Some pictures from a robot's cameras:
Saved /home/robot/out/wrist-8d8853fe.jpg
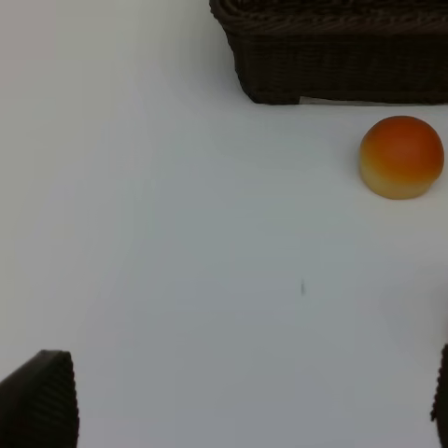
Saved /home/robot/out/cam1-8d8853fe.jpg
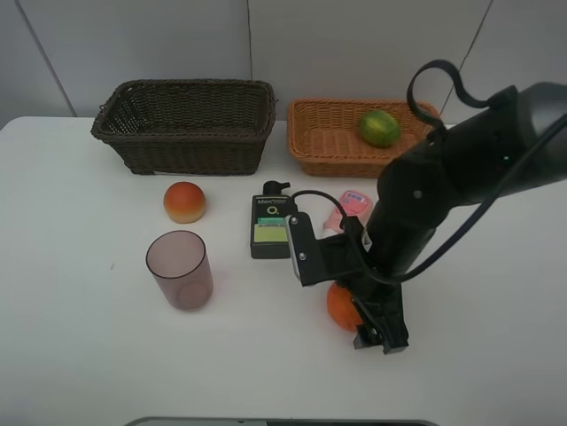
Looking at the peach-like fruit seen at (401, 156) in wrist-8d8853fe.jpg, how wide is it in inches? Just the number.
2.5

